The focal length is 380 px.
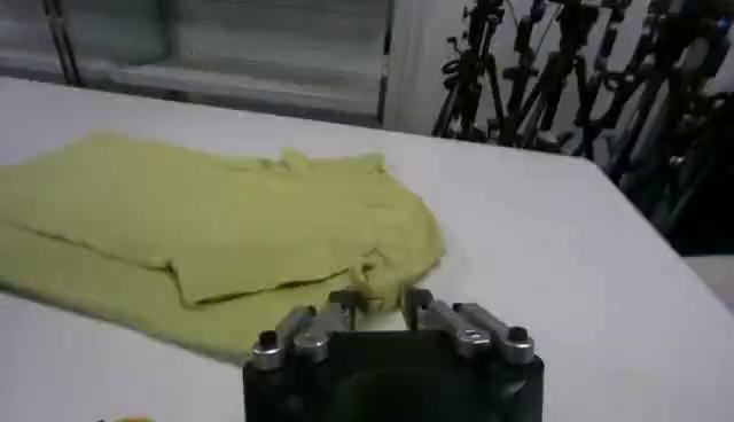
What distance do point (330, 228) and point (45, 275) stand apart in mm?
236

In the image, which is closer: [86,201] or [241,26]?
[86,201]

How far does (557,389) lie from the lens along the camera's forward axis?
0.812 feet

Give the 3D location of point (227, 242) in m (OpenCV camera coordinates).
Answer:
(-0.133, 0.022, 0.351)

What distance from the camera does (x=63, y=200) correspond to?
39.4 centimetres

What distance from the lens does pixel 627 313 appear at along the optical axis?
1.040 ft

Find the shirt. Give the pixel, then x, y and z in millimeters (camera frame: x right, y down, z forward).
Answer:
(208,217), at (-167, -1, 387)

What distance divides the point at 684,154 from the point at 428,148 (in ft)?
2.88

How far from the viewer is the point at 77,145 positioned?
0.52 m

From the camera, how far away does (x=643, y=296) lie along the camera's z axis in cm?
33.9

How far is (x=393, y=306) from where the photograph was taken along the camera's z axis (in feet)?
0.99

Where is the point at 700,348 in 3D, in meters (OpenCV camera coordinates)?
(0.253, 0.100, 0.289)

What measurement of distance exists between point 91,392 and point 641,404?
1.112ft

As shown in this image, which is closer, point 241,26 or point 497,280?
point 497,280

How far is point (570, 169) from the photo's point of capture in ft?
1.97

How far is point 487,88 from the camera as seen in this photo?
1367mm

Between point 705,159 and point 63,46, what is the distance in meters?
1.88

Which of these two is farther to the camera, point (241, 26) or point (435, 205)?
point (241, 26)
